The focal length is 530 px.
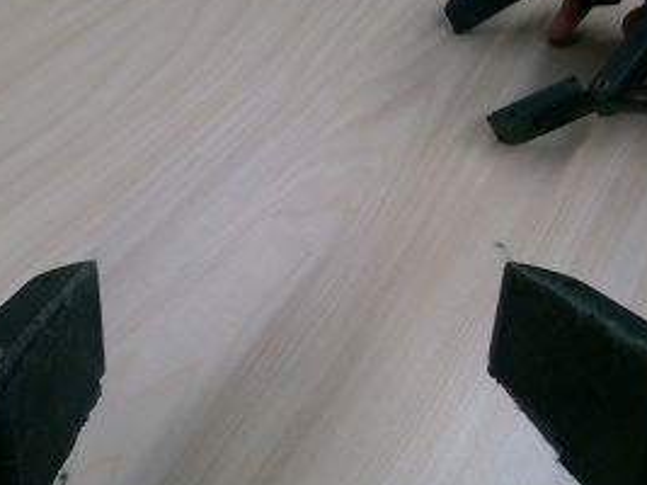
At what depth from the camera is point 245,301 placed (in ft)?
0.700

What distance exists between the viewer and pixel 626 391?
2.90 inches

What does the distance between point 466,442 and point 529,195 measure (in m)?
0.126

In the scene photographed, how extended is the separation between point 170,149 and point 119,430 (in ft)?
0.424

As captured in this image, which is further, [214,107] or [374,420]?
[214,107]

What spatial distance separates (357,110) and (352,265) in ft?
0.297

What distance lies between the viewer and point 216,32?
11.35 inches

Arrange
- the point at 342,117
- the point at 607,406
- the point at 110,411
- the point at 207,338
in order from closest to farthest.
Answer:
the point at 607,406
the point at 110,411
the point at 207,338
the point at 342,117

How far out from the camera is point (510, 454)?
20.4cm

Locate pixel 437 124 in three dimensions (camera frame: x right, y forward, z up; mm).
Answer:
(57, 282, 60)

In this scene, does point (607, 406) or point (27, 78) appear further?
point (27, 78)

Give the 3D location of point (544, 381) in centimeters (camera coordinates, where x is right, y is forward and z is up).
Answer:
(3.4, 8.8, -2.2)

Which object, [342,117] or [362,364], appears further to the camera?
[342,117]

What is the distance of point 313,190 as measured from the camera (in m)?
0.247

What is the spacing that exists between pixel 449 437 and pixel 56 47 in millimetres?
264

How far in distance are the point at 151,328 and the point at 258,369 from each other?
45mm

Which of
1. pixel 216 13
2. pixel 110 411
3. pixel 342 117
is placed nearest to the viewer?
pixel 110 411

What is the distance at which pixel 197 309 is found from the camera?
20.8 cm

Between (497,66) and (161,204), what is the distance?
205 mm

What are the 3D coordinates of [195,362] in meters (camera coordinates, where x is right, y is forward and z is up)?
(-0.050, 0.197, -0.046)

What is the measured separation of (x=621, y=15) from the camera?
1.156ft

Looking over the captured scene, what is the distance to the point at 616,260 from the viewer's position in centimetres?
25.9

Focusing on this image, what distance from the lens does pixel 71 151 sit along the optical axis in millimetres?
233
